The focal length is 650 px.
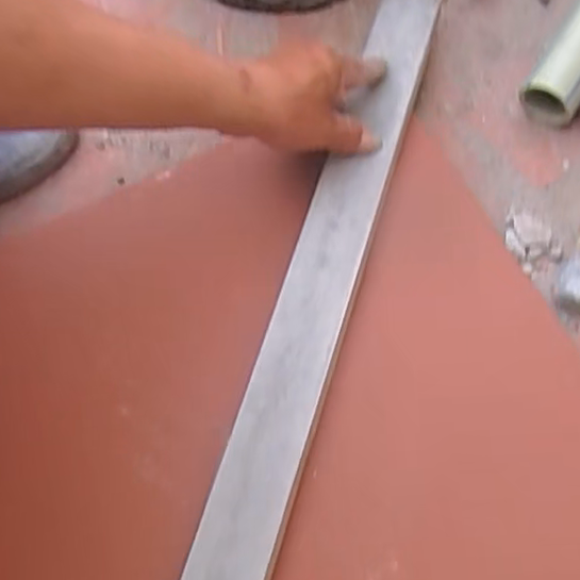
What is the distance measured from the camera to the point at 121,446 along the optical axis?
0.486 meters

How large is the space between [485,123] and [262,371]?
30.5 cm

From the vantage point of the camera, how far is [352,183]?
50.0 centimetres

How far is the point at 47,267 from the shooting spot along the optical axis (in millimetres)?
559

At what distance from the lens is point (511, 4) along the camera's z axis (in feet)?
2.053

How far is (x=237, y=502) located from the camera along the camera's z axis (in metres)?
0.427

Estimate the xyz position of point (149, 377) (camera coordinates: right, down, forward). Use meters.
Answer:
(-0.099, 0.065, 0.498)

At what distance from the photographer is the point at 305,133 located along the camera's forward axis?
0.456 m

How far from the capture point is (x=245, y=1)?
2.114 ft

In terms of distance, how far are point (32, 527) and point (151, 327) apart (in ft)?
0.519

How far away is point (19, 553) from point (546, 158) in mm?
503

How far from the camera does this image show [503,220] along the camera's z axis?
1.720 feet

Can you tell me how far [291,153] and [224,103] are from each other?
10.3 cm

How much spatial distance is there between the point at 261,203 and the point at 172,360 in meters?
0.135

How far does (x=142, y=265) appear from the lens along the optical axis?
1.748ft

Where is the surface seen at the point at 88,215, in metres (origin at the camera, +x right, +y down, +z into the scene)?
(-0.156, -0.058, 0.564)

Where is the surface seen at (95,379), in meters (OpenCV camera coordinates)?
(-0.140, 0.068, 0.514)
